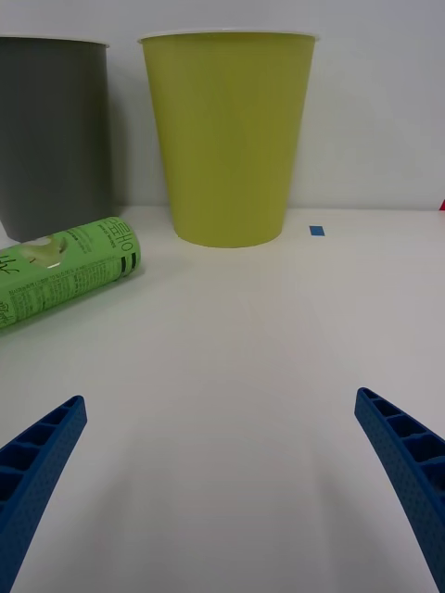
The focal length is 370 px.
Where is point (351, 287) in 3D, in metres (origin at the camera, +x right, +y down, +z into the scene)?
(0.138, -0.010, 0.382)

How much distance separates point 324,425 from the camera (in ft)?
0.762

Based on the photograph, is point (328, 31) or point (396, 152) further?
point (396, 152)

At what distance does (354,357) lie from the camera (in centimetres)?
28.8

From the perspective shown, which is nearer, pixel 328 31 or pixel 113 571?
pixel 113 571

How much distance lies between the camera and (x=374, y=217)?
1.884ft

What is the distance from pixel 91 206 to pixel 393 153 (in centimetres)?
46.1

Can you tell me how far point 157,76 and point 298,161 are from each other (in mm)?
271

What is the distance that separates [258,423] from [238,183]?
28.6 centimetres

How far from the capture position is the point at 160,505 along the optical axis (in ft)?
0.622

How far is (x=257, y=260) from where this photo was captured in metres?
0.438

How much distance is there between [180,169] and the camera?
0.435 meters

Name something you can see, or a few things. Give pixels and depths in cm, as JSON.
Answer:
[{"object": "gray bin", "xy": [56, 139], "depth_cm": 42.3}, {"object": "light green bin", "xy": [227, 139], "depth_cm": 39.4}, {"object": "green-labelled plastic bottle", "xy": [64, 269], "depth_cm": 32.5}]

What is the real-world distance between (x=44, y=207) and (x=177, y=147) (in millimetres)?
189

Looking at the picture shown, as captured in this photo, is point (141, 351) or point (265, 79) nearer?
point (141, 351)

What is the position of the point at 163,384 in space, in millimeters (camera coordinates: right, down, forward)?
(-42, 64, 264)

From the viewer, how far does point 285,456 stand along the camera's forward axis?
0.214 metres

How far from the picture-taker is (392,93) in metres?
0.515
